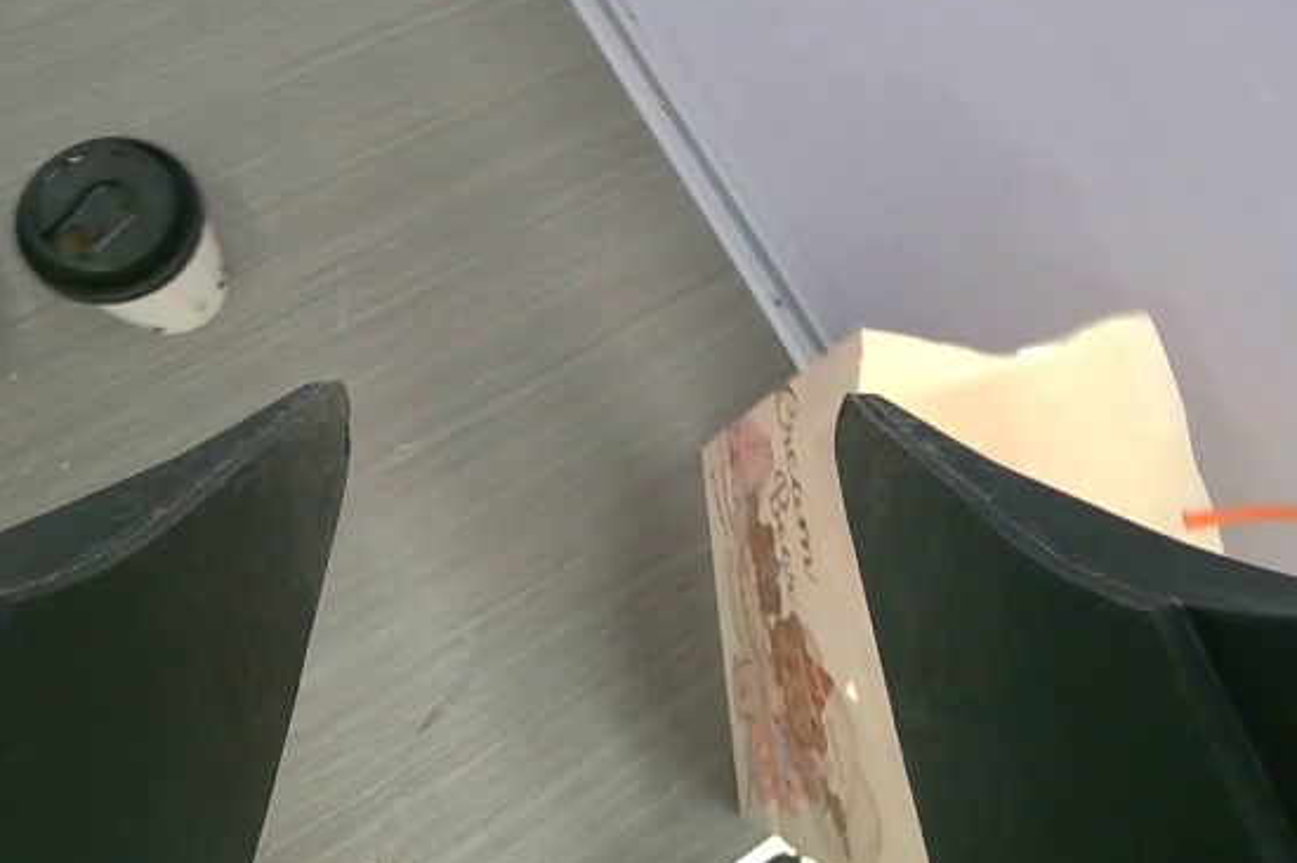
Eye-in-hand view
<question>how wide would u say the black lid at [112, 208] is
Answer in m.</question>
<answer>0.086m</answer>
